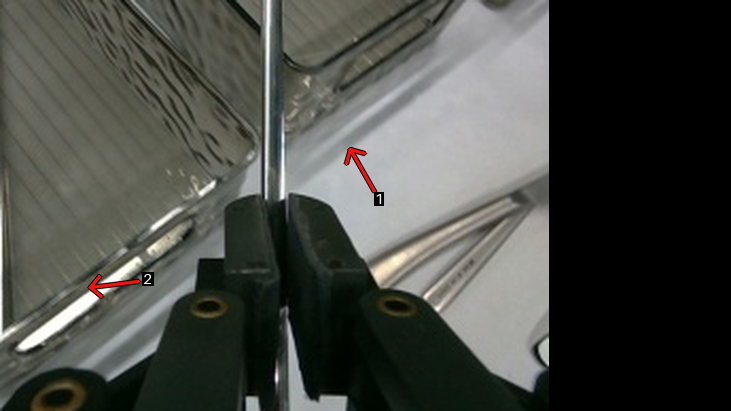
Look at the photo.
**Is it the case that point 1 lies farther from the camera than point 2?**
Yes.

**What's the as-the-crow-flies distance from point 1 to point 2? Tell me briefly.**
They're about 17.0 cm apart.

